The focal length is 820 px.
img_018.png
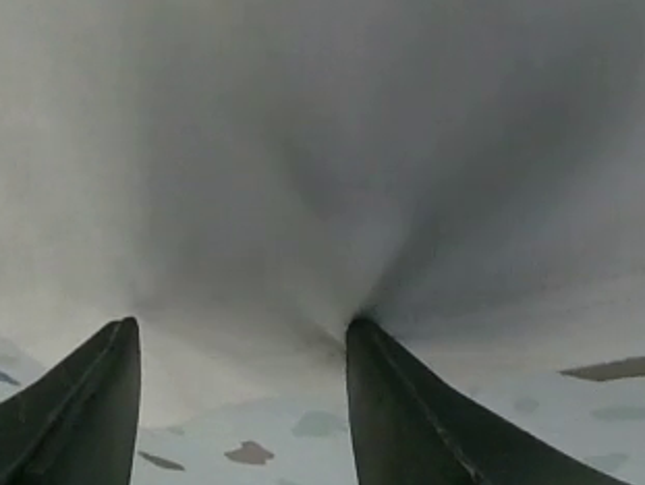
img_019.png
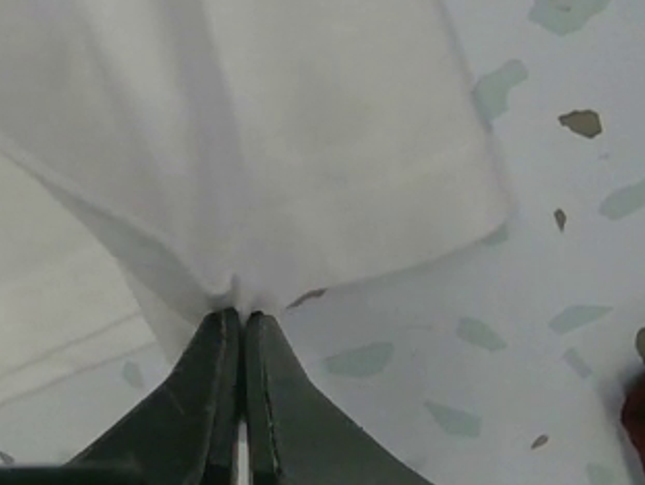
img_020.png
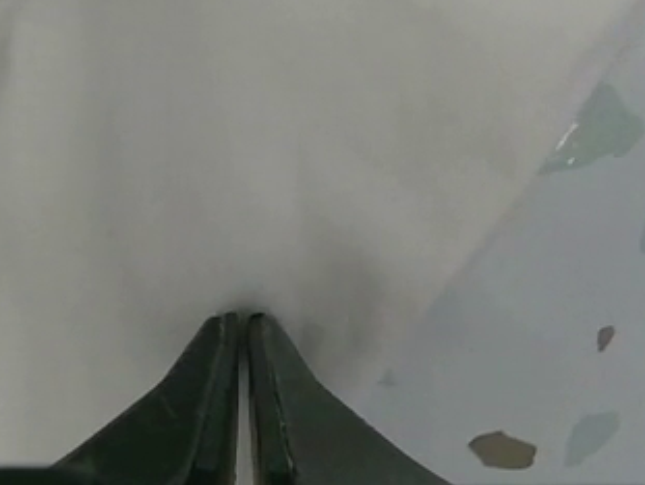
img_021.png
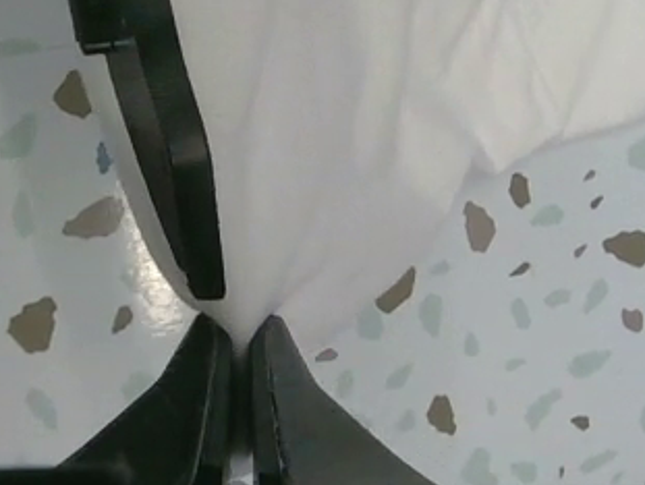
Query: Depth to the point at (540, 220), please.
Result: About 31.7 centimeters.
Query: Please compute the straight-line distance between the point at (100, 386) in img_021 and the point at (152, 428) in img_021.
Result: About 19.2 centimeters, straight-line.
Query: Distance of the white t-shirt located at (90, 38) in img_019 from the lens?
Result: Close to 16.4 centimeters.
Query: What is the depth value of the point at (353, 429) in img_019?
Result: I'd estimate 9.5 centimeters.
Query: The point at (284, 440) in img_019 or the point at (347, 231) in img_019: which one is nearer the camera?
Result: The point at (284, 440) in img_019 is nearer the lens.
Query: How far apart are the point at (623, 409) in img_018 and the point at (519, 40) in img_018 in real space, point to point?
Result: Just about 9.3 centimeters.
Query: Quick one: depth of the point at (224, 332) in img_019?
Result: It's about 13.5 centimeters away.
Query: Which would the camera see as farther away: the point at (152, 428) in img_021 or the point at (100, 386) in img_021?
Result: My answer is the point at (100, 386) in img_021.
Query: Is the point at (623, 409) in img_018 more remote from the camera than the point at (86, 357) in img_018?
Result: yes
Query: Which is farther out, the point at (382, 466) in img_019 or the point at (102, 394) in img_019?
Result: The point at (102, 394) in img_019 is the more distant one.
